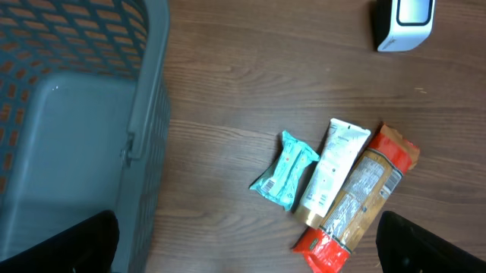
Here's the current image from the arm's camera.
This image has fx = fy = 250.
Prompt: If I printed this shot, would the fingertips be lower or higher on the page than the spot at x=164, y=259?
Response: The fingertips are higher in the shot.

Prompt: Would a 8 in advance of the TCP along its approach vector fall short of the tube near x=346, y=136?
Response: yes

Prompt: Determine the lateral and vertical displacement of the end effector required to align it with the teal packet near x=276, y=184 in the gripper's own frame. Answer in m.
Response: It's 0.056 m to the right and 0.196 m down.

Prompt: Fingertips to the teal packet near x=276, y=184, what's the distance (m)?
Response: Approximately 0.351 m.

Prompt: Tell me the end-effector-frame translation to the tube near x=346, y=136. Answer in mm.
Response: Measured from the fingertips in the gripper's own frame, the tube near x=346, y=136 lies 193 mm to the right, 132 mm down and 348 mm forward.

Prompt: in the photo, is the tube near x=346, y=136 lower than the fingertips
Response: No.

